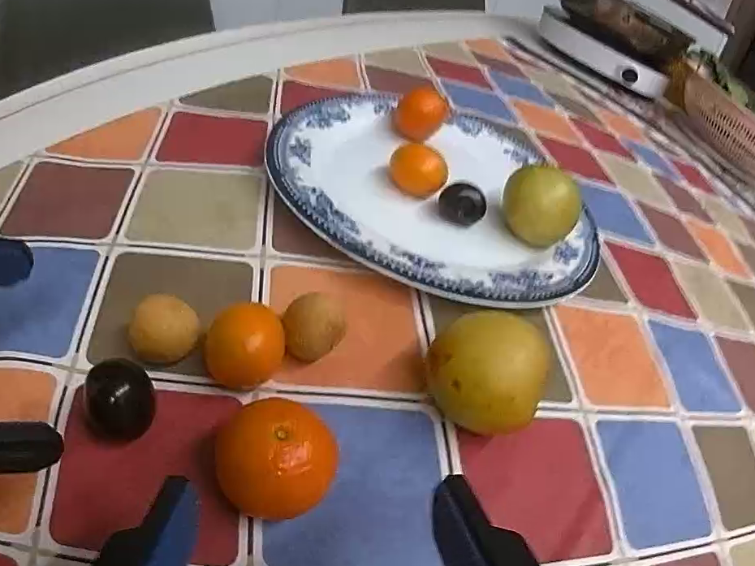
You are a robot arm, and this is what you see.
Query: quick one: in the image, would the plate at [332, 198] go down or up to get to the large orange at [275, 458]? Return JSON.
Result: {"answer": "down"}
Query: hey, quick one: if someone slid the plate at [332, 198] over to the large orange at [275, 458], would it be getting closer to the camera or farther from it? Return JSON.
Result: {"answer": "closer"}
Query: is the large orange at [275, 458] more than 1.9cm across
Return JSON.
Result: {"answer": true}
